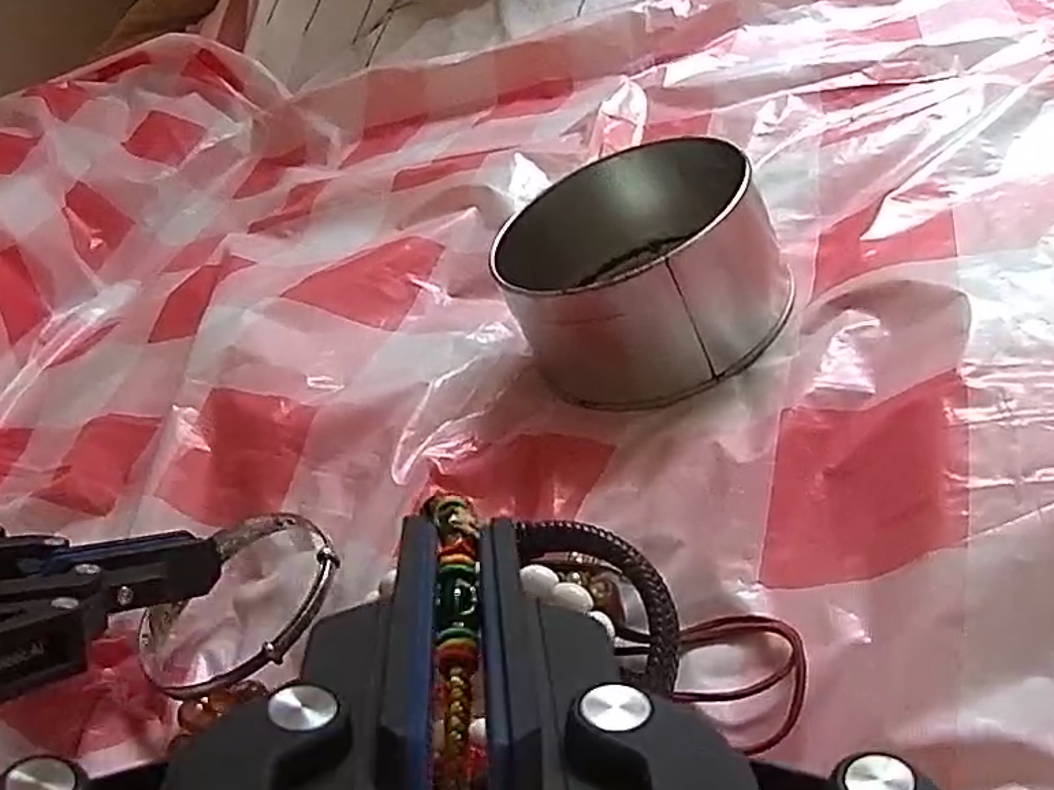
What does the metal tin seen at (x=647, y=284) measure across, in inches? roughly 3.5 in
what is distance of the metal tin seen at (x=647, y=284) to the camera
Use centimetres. roughly 25.4 cm
